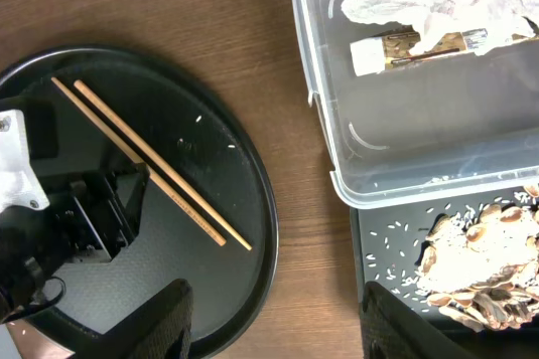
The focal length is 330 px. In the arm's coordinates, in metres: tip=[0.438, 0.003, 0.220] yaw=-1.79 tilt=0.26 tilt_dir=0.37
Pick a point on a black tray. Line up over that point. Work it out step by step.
Black tray: at (157, 98)
Where the gripper would land: (309, 164)
Gap right in the image ≈ -0.148 m
Gap up in the image ≈ 0.062 m
Image right, in the arm's axes = (cos(yaw), sin(yaw)) = (cos(-1.79), sin(-1.79)) = (-0.217, -0.976)
Image up, in the arm's axes = (-sin(yaw), cos(yaw)) = (0.976, -0.217)
Move = gap right × image right + gap up × image up = -0.148 × (-0.217, -0.976) + 0.062 × (0.976, -0.217) = (0.093, 0.131) m
Target = tip + move = (0.438, 0.003) + (0.093, 0.131) = (0.531, 0.134) m
Length of the move = √(0.093² + 0.131²) = 0.161 m
Lined up to begin with (within 0.02 m)? 0.161 ≥ 0.02, so no
